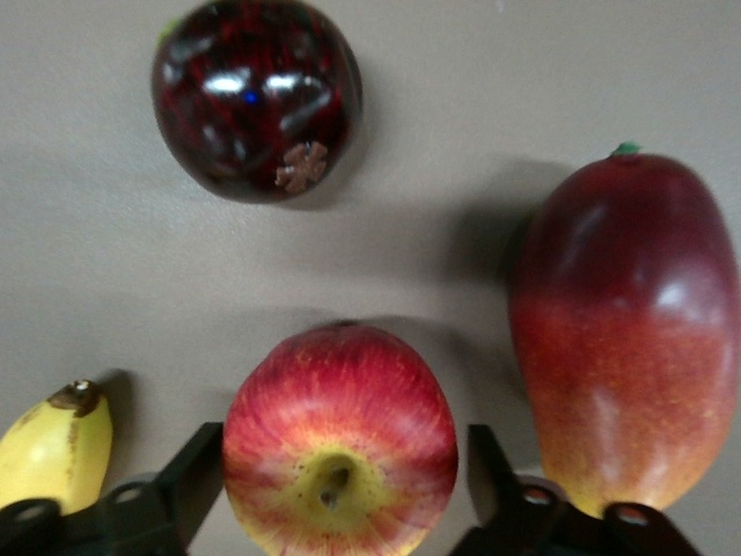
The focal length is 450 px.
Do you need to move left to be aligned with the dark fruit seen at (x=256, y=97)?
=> yep
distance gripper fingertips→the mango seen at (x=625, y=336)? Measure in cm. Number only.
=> 10.2
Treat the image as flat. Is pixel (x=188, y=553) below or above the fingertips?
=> below
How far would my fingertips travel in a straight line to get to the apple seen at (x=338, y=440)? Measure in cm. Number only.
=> 5.4
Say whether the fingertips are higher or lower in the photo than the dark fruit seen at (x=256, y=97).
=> lower
